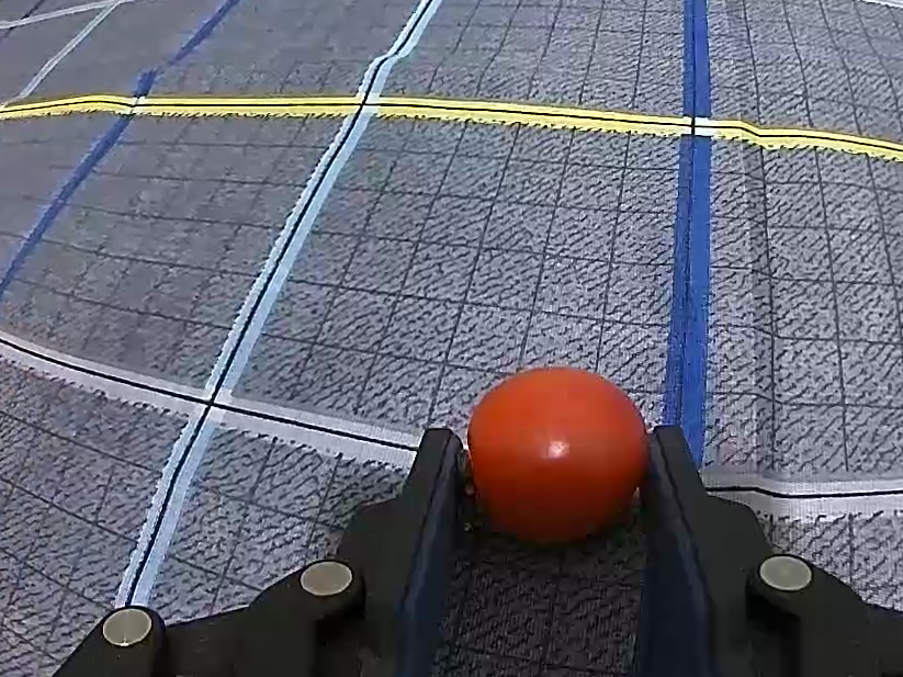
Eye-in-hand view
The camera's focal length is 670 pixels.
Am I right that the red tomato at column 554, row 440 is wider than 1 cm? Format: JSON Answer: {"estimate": true}
